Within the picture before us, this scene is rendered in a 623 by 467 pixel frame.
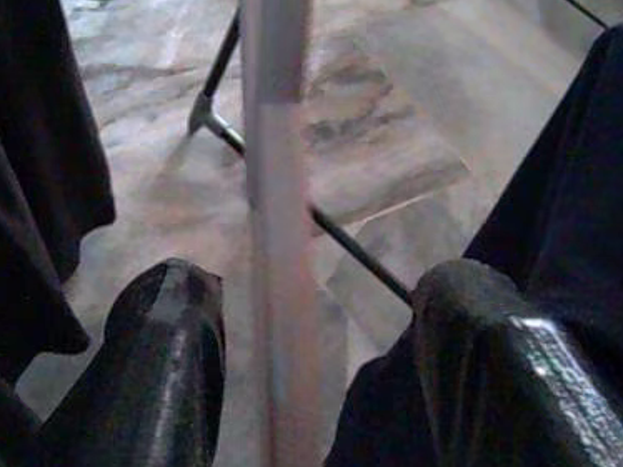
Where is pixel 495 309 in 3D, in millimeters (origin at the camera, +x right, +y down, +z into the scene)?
(21, 9, 78)

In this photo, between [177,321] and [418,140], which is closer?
[177,321]

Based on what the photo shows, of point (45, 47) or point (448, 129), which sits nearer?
point (45, 47)

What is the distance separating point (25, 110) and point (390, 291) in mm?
513

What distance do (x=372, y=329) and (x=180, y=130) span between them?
348 mm

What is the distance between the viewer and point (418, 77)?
0.949 m

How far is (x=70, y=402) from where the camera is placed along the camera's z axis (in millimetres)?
67

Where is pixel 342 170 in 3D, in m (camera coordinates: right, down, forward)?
(0.039, -0.081, 0.876)

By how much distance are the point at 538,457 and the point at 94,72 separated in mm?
882

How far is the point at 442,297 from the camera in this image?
3.50 inches

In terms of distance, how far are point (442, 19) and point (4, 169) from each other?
0.751 m

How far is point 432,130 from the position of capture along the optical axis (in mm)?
922

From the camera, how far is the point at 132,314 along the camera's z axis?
0.078 metres

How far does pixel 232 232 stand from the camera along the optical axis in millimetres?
818

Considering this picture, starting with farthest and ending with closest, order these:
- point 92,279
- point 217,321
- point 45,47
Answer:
point 92,279 > point 45,47 > point 217,321

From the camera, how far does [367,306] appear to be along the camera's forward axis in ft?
2.687

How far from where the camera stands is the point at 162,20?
90.5 centimetres
